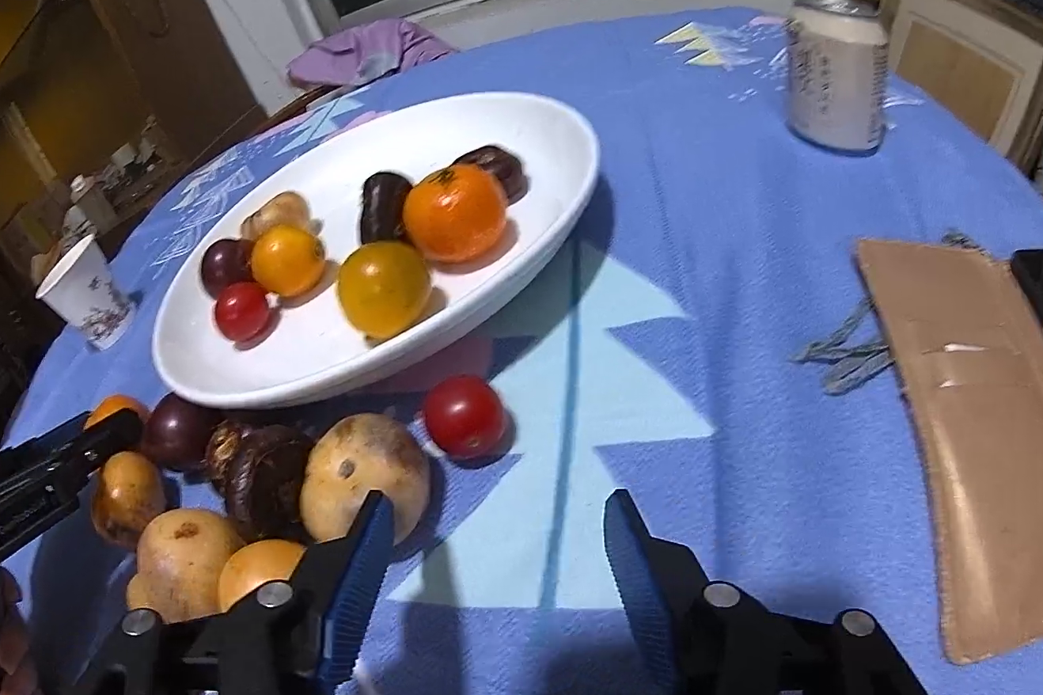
1. Test: the red tomato seen at x=464, y=414 width greater than 0.4 in? Reply YES or NO.
YES
2. From the red tomato seen at x=464, y=414, how far is the drink can seen at x=838, y=43?
10.4 in
